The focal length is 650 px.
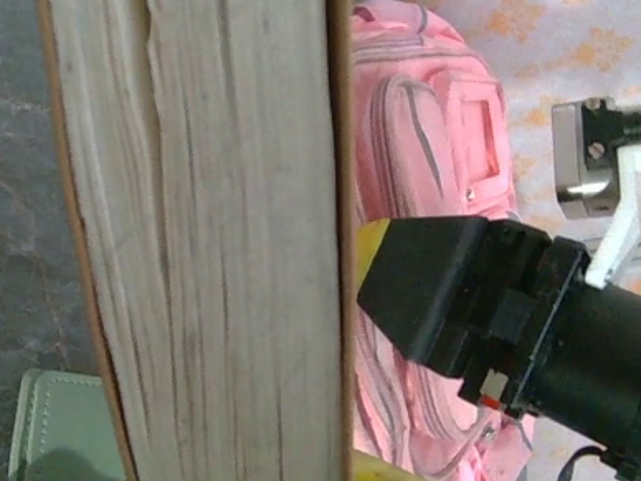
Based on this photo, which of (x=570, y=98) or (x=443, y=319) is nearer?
(x=443, y=319)

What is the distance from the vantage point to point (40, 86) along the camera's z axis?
0.779 feet

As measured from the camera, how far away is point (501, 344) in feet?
0.77

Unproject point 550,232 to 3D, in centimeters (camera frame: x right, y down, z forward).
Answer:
(31.5, -1.1, 92.0)

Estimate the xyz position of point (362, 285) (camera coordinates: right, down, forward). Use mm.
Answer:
(16, 18, 261)

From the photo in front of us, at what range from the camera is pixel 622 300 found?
0.24 m

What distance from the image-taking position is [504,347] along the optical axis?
0.24m

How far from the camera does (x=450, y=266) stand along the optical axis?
0.24 meters

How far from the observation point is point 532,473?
0.83 m

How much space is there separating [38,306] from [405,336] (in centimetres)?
13.3

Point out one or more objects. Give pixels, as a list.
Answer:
- bag (428, 146)

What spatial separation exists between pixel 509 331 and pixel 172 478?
0.19 meters

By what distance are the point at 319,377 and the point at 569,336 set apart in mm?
205

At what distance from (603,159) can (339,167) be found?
0.747ft

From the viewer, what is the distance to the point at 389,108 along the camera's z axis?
365mm

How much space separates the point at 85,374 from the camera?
0.23 m

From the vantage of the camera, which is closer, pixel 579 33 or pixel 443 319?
pixel 443 319

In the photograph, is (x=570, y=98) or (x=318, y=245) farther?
(x=570, y=98)
